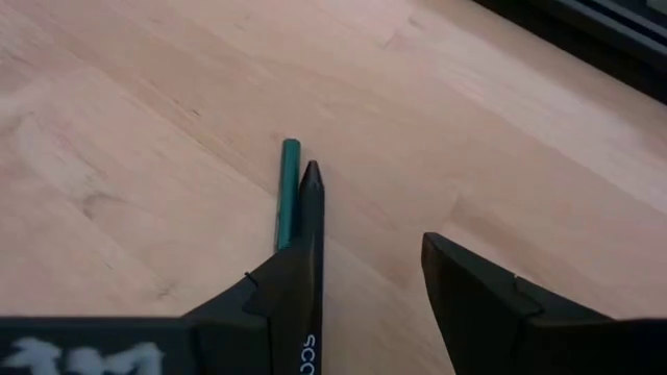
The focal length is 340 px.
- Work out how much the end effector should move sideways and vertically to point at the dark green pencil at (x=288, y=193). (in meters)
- 0.028 m left; 0.009 m up
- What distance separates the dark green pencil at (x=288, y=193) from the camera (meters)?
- around 0.127 m
